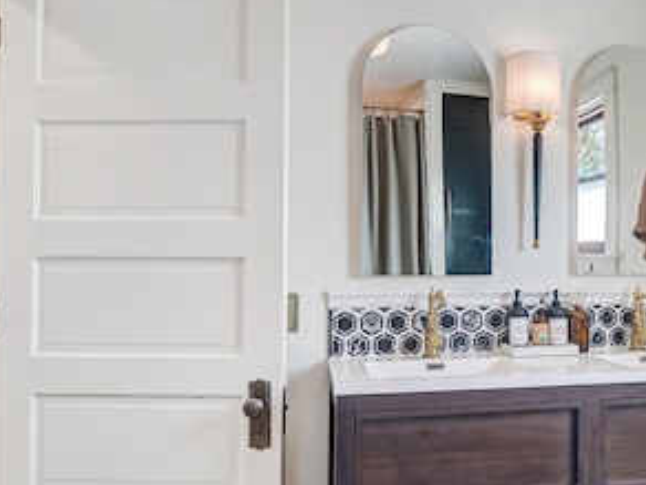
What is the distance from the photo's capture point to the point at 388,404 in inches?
62.1

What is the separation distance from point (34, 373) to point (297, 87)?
3.67 ft

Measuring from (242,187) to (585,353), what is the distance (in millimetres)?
1241

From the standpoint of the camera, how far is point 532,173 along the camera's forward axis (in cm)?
215

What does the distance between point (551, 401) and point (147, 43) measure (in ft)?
4.81

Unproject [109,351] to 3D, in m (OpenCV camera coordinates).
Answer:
(-0.55, 0.30, 1.90)

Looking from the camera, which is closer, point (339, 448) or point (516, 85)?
point (339, 448)

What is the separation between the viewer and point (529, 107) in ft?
6.81

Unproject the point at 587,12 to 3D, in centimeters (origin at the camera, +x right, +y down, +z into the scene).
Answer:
(95, -83, 219)

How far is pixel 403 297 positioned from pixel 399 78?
73 cm

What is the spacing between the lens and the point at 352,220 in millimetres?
2134

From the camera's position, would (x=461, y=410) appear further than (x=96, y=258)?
No

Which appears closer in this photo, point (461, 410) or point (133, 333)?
point (461, 410)

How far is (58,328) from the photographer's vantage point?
1.93m

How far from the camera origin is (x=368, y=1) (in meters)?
2.17

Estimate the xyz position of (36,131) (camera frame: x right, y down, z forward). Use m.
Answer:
(-0.74, -0.29, 1.97)

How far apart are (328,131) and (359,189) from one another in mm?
209

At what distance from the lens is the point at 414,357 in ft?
6.81

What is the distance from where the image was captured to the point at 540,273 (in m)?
2.15

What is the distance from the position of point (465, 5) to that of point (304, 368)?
4.38 feet

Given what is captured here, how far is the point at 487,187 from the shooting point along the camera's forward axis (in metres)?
2.14
